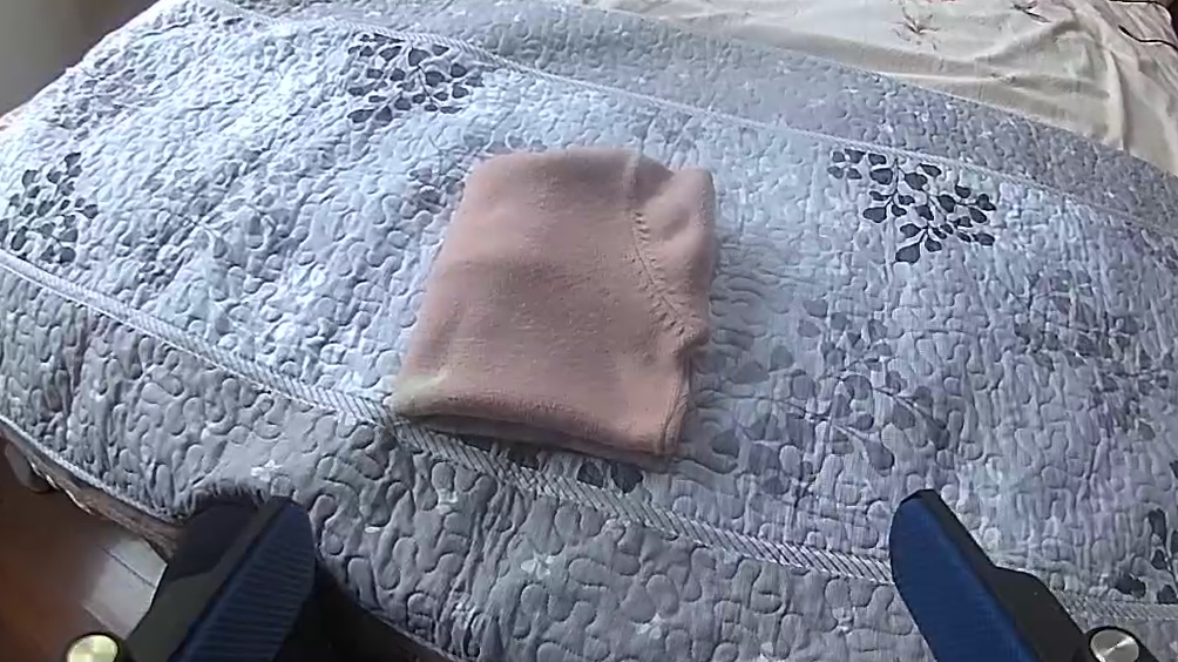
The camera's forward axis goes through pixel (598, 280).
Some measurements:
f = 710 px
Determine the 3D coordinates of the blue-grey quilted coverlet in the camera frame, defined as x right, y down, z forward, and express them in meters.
[-0.399, -0.030, 0.579]
